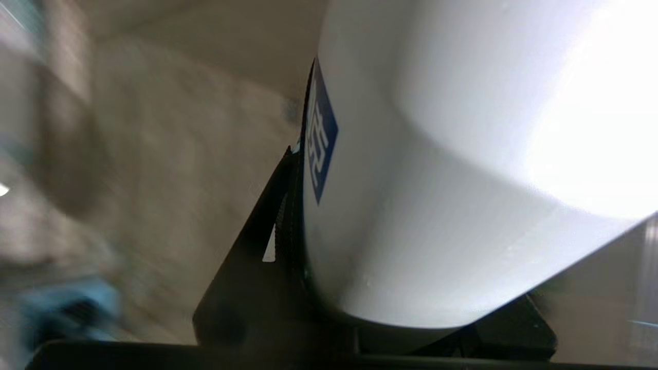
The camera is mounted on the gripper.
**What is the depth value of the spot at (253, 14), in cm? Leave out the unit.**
36.3

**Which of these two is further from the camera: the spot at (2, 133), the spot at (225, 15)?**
spot at (2, 133)

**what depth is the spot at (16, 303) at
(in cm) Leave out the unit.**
45.2

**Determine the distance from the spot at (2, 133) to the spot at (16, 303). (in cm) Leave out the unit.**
23.9

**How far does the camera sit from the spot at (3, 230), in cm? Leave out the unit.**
46.5

